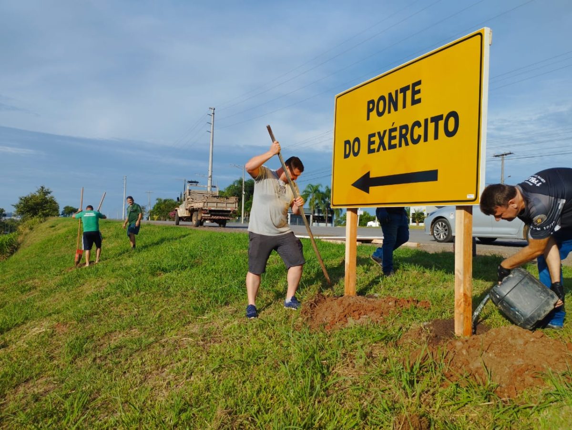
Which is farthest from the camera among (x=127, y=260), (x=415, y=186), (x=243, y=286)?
(x=127, y=260)

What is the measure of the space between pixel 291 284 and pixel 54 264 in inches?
409

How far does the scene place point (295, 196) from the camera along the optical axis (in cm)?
448

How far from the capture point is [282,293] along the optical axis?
496 centimetres

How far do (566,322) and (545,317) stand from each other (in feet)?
2.15

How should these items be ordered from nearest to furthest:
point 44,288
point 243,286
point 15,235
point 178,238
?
point 243,286 → point 44,288 → point 178,238 → point 15,235

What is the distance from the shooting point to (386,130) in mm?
3947

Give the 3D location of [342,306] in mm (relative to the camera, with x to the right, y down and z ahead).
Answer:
(551, 892, 3840)

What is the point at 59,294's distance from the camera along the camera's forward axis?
23.8ft

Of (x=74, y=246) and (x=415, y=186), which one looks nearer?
(x=415, y=186)

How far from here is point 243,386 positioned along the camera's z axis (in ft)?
9.14

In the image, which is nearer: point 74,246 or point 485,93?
point 485,93

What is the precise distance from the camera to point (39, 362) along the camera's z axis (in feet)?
12.9

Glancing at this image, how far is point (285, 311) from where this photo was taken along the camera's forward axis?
13.6ft

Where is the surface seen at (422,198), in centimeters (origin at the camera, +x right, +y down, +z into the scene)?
(120, -14, 348)

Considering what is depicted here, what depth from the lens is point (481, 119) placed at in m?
2.96

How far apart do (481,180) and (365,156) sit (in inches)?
57.5

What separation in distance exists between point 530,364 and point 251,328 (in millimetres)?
2294

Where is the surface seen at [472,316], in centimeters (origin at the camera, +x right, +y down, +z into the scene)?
(155, 85, 327)

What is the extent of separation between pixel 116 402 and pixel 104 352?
3.95 ft

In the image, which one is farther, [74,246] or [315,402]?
[74,246]

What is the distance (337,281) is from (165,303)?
231 cm

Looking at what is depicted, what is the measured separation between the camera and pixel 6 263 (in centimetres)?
1702
